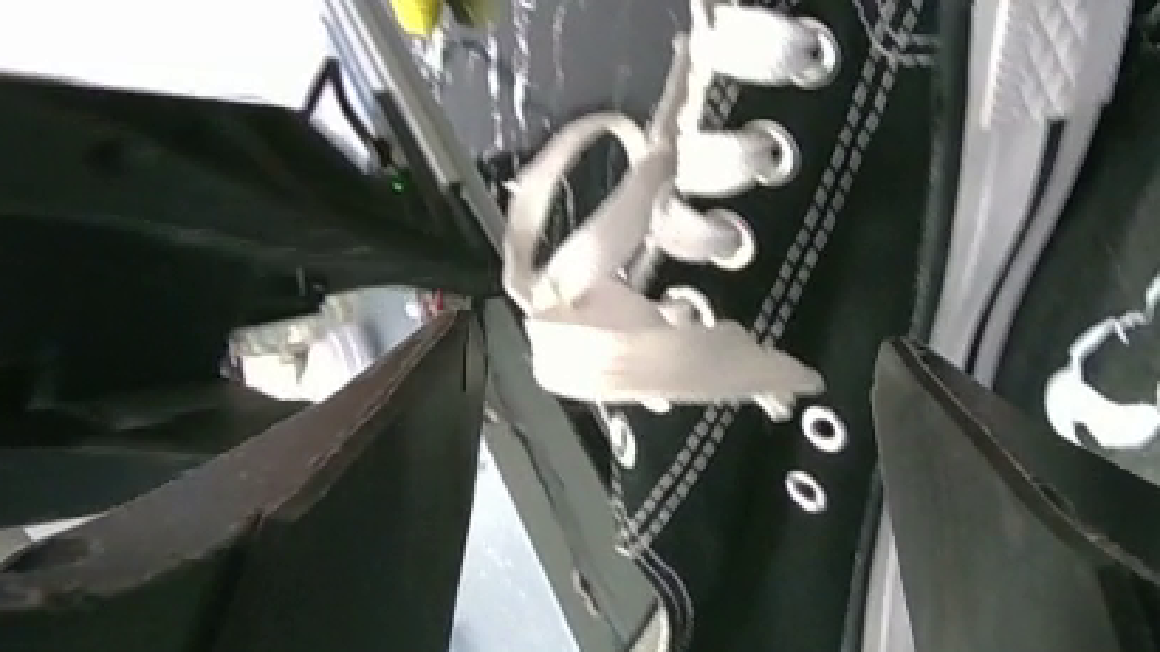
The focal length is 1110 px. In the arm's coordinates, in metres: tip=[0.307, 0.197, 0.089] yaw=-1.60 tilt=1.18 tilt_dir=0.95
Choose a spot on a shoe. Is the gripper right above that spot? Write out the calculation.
Shoe: at (859, 148)
Spot straight below the gripper: (1100, 253)
Gap right in the picture: about -0.011 m
Gap up in the picture: about 0.021 m
Picture right, in the arm's axes = (cos(yaw), sin(yaw)) = (cos(-1.60), sin(-1.60)) = (-0.029, -1.000)
Picture up, in the arm's axes = (-sin(yaw), cos(yaw)) = (1.000, -0.029)
Move = gap right * picture right + gap up * picture up = -0.011 * (-0.029, -1.000) + 0.021 * (1.000, -0.029) = (0.021, 0.010) m
New position = tip + move = (0.307, 0.197) + (0.021, 0.010) = (0.328, 0.207) m
Distance to move = sqrt(0.021^2 + 0.010^2) = 0.023 m
Lined up (within 0.02 m)? 0.023 >= 0.02, so no
